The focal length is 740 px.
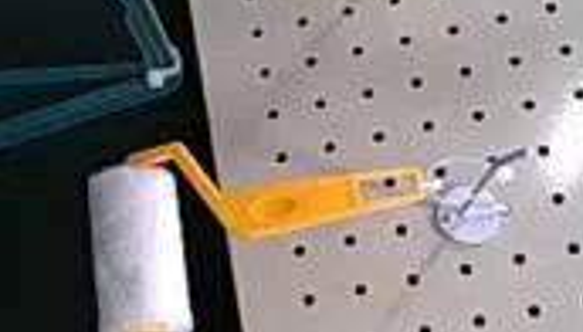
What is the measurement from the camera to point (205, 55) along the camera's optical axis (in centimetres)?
46.9

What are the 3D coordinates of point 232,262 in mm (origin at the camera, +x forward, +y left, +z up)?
(418, 35, -56)

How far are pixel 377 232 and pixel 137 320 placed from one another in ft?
0.514

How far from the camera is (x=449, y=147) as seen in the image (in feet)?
1.415

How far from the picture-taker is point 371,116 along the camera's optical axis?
443mm

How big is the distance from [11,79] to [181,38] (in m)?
0.158

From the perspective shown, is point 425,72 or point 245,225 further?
point 425,72

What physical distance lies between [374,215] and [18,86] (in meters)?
0.203

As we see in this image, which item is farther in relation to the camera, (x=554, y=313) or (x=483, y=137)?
(x=483, y=137)

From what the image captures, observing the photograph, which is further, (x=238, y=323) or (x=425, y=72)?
(x=425, y=72)

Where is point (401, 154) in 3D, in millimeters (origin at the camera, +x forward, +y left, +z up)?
(433, -62, 6)

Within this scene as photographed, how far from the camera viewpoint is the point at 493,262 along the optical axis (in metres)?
0.406

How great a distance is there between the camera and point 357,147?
17.17 inches

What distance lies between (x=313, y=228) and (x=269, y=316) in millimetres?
56

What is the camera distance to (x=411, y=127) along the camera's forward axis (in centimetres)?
43.8

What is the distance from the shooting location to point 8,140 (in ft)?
1.126

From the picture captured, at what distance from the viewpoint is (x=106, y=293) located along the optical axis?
32.3 cm

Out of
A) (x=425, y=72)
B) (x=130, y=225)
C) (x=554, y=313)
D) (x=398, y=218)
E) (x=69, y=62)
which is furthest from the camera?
(x=69, y=62)

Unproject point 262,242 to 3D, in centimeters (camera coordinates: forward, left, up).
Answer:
(42.1, 1.7, -4.4)

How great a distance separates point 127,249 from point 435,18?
24.5cm

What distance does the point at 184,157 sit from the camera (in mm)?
352

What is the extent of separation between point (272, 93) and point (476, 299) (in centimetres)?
17.0

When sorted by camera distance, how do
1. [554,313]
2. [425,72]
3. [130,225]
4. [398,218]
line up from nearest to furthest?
[130,225] < [554,313] < [398,218] < [425,72]
